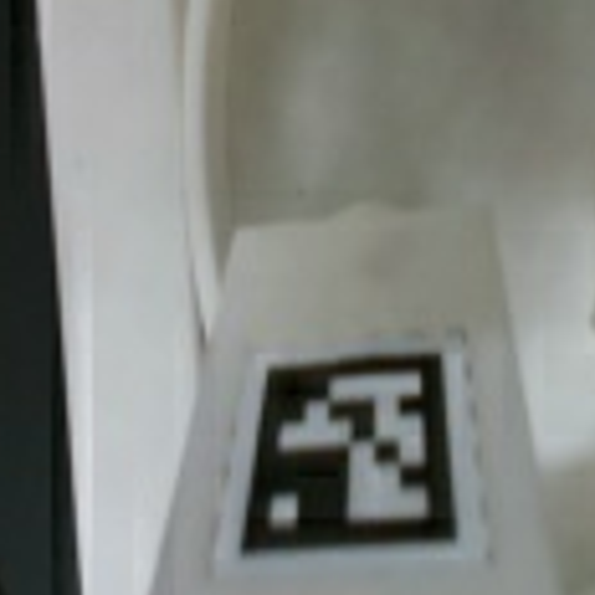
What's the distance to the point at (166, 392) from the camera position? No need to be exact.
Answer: 0.13 meters
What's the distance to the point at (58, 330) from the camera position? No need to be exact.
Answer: 0.16 meters
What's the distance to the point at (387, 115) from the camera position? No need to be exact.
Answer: 0.14 meters
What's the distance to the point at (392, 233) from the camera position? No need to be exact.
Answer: 0.11 meters
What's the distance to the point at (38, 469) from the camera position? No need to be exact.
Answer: 0.16 meters
